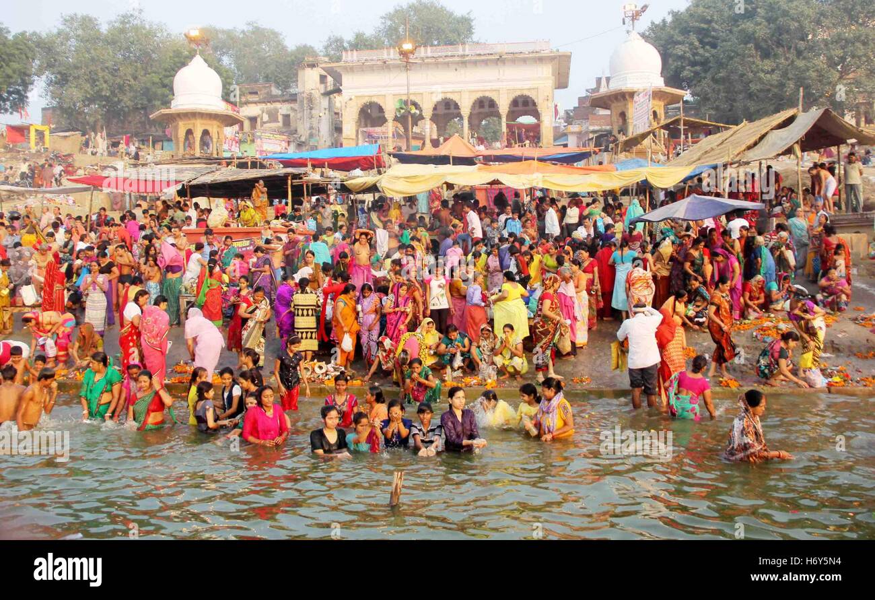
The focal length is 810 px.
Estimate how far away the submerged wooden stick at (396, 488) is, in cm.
714.1
